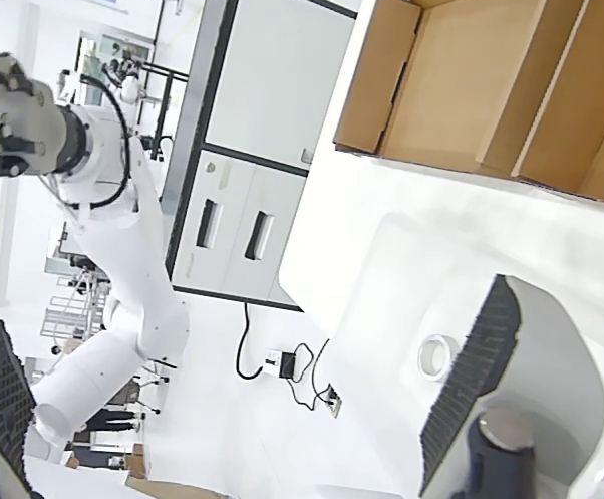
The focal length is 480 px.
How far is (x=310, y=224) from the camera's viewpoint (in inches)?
34.66

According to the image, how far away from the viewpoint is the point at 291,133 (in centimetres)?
114.2

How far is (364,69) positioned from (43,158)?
1.523ft

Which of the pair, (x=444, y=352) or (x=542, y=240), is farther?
(x=444, y=352)

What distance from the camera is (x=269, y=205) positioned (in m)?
1.162

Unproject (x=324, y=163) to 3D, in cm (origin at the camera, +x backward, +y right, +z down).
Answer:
(-87.4, 2.5, -14.8)

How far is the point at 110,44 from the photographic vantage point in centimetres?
577.7

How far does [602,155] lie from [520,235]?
0.094 m

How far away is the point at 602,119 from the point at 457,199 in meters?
0.171

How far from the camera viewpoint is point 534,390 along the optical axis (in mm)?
81

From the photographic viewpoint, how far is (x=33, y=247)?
5.581 metres

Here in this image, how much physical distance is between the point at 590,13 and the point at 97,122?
429 millimetres

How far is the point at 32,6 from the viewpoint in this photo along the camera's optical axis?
557.9cm

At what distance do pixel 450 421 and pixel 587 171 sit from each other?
1.308 feet

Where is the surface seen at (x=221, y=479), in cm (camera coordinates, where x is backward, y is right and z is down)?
(-313.5, -59.9, 159.2)

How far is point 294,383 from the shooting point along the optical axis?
2.488m

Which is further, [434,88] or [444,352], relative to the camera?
[434,88]

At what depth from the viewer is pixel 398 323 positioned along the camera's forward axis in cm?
59.8

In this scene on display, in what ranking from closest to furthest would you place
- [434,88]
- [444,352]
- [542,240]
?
[542,240]
[444,352]
[434,88]

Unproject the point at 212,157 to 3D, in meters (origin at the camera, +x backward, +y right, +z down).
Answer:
(-1.077, -0.217, -0.200)

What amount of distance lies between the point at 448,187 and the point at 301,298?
1.219 feet

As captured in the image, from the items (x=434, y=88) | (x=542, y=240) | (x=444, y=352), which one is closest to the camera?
(x=542, y=240)
